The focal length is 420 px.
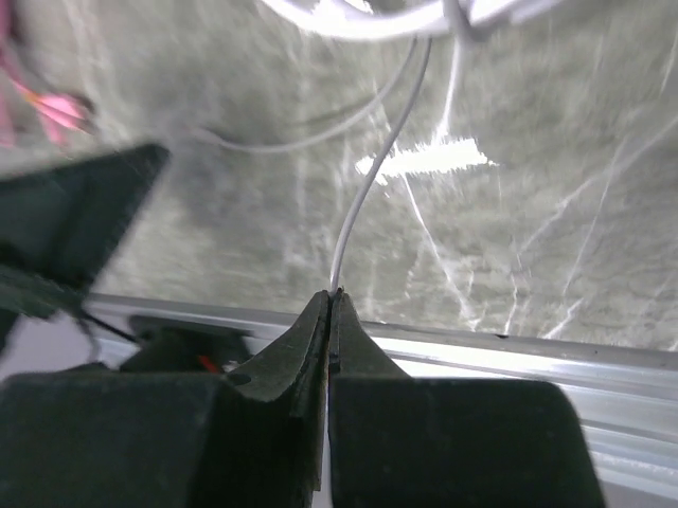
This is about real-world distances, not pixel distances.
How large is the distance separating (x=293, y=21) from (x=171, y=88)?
11.5 cm

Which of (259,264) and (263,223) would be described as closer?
(263,223)

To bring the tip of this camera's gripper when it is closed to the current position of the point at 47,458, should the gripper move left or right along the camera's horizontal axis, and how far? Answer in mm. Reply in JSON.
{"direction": "left", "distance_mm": 17}

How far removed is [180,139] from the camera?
299mm

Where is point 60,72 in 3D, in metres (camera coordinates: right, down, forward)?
(-0.234, -0.147, 0.336)

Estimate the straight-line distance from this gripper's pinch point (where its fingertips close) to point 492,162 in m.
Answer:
0.104

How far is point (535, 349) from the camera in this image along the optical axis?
23.0cm

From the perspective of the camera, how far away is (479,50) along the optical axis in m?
0.173

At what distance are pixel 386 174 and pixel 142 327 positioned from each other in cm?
38.9

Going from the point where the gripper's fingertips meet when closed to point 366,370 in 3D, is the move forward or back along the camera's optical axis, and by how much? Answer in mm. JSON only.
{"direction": "back", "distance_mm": 69}

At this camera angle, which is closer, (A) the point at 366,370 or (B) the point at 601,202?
(A) the point at 366,370

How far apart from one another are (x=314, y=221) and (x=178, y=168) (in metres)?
0.125

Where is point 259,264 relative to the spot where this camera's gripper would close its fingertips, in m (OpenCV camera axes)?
(-0.063, -0.009, 0.173)

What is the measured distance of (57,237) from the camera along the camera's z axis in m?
0.186

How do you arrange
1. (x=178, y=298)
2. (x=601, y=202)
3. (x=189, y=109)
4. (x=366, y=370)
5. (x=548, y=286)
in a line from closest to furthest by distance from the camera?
1. (x=366, y=370)
2. (x=601, y=202)
3. (x=548, y=286)
4. (x=189, y=109)
5. (x=178, y=298)

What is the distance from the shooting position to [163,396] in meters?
0.033

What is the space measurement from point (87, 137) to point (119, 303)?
0.731 feet

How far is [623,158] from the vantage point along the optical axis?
16.5 centimetres

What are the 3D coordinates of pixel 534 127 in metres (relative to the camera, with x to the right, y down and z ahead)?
(0.080, -0.053, 0.176)

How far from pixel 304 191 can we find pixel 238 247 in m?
0.093

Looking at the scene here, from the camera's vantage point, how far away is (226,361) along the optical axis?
41.4 cm

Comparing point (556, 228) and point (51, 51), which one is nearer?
point (556, 228)

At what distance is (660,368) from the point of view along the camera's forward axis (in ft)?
0.646

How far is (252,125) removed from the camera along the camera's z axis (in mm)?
257

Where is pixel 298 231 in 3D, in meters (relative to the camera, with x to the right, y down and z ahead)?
(-0.033, -0.014, 0.282)

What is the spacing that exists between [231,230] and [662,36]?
10.71 inches

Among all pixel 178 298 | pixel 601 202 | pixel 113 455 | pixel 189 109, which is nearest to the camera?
pixel 113 455
